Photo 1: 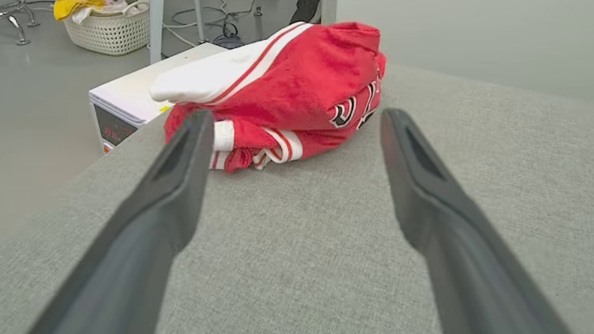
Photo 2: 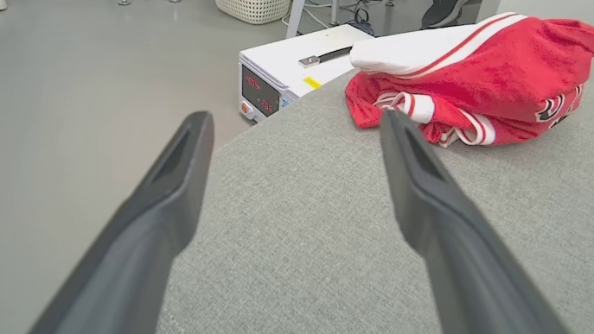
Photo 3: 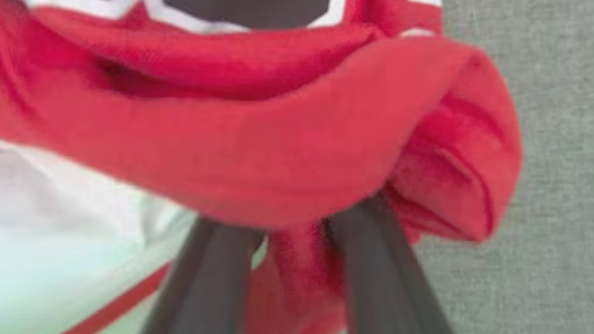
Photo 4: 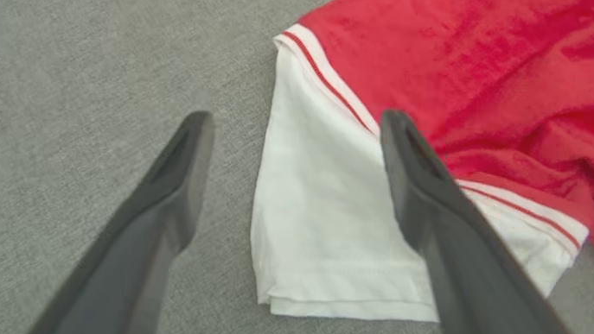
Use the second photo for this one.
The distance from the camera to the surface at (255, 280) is 0.275m.
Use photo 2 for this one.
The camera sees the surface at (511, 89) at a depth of 0.307m.
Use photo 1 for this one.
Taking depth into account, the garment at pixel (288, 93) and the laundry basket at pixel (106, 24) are 1.172m apart.
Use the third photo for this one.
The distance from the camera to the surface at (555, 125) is 0.121m.
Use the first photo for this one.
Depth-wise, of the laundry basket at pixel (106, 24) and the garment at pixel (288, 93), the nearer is the garment.
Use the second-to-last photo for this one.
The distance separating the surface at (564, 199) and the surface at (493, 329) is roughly 0.044m.
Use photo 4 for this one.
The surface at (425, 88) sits 0.215m from the camera.
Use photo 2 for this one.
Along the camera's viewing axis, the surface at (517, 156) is 0.349m out.
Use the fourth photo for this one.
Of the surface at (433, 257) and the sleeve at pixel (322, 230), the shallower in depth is the surface at (433, 257).
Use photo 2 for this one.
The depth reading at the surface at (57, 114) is 1.010m.
